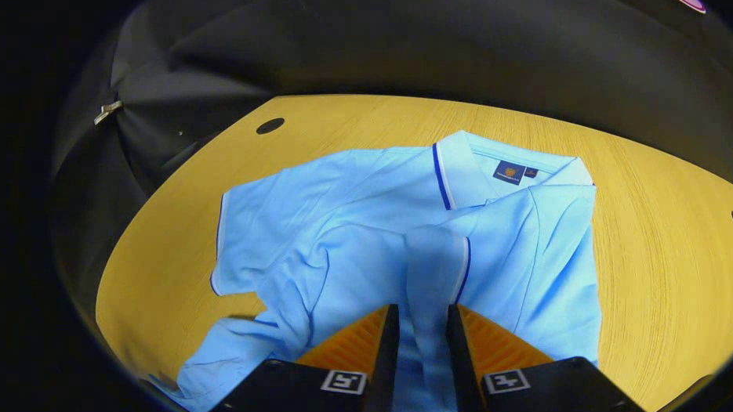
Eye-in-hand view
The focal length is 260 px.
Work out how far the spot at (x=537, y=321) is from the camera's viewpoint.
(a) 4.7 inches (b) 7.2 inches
a
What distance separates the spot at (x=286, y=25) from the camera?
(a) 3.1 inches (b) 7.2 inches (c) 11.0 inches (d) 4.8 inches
c
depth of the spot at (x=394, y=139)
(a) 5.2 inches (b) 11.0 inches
b
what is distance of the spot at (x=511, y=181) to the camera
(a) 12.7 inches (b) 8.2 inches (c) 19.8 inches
b
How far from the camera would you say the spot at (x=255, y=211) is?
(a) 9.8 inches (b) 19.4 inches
a
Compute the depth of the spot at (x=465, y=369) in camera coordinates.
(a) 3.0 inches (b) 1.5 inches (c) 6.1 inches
a
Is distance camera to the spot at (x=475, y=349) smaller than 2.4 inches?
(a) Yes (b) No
b
